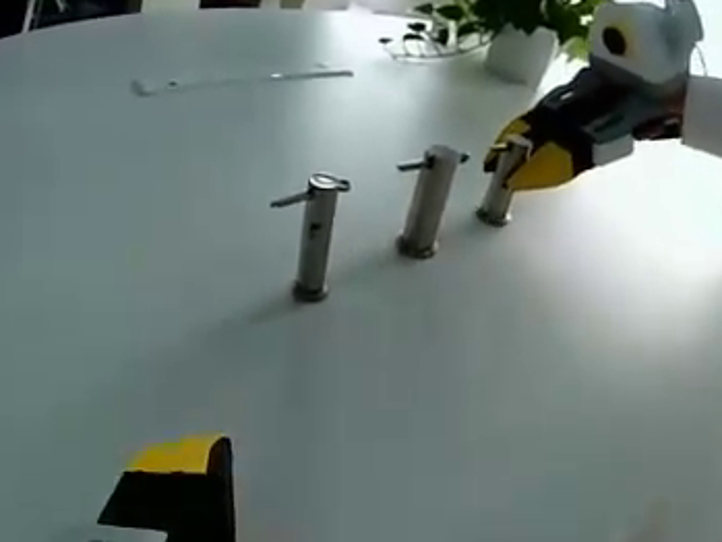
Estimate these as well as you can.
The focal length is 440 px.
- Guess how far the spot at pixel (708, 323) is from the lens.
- 25.2 centimeters
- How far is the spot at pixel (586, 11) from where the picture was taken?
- 65.5 centimeters
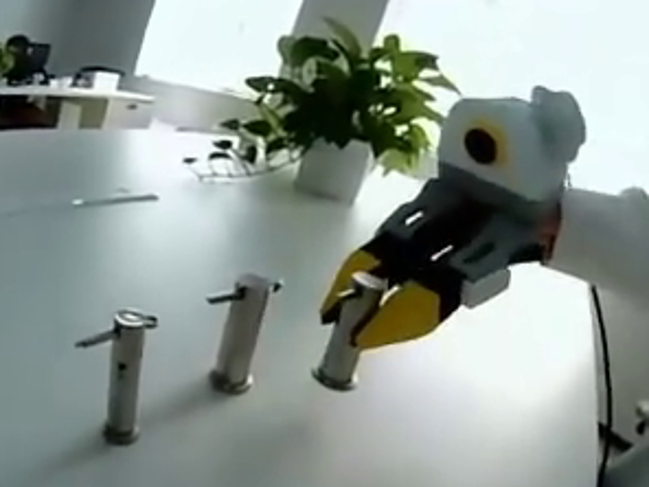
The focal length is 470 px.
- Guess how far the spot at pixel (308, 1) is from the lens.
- 284.8 centimeters
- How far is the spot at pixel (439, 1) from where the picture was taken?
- 247.1 centimeters
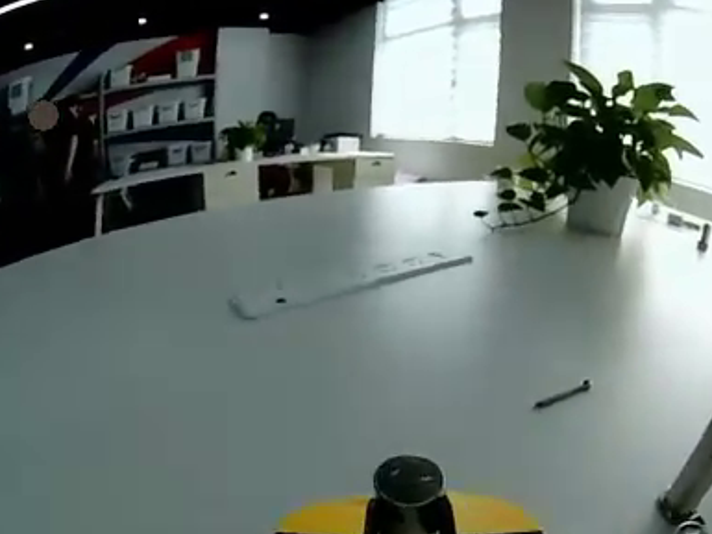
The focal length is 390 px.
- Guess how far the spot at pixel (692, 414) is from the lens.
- 18.2 centimeters
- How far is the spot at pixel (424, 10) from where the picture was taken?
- 326.1 centimeters
